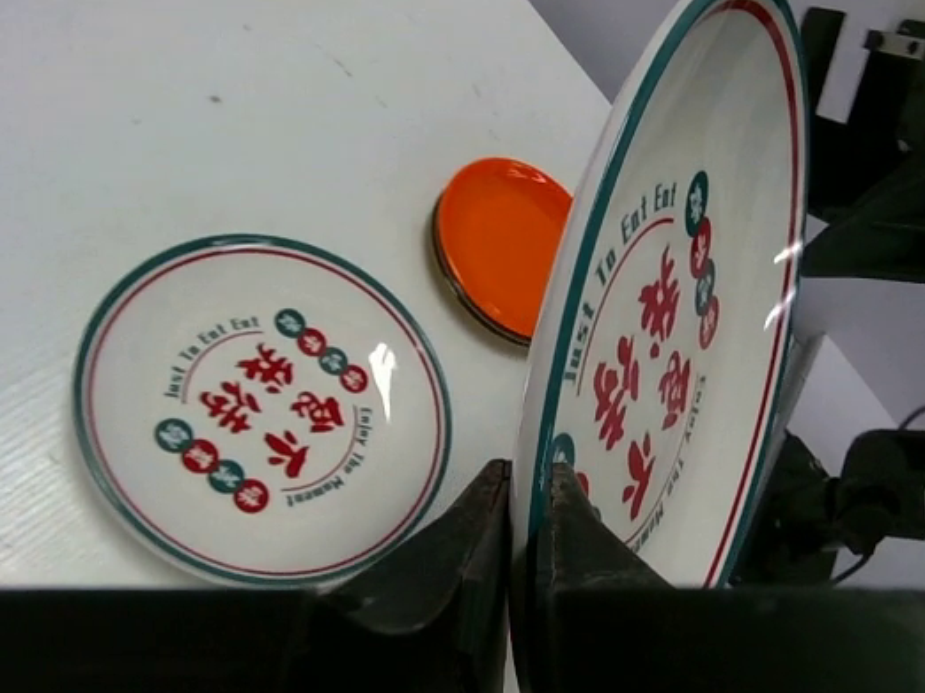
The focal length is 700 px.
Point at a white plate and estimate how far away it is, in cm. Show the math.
Pixel: (261, 399)
Endpoints: (75, 410), (449, 410)
Span in the image = 449 − 75 = 374 px
Physical span ≈ 19.8 cm
Depth = focal length × physical span / span in the image = 700 × 19.8 / 374 = 37.1 cm
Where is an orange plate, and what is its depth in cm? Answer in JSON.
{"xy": [502, 210], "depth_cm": 55.0}
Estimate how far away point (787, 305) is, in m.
0.259
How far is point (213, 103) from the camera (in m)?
0.441
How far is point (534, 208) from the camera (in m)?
0.569
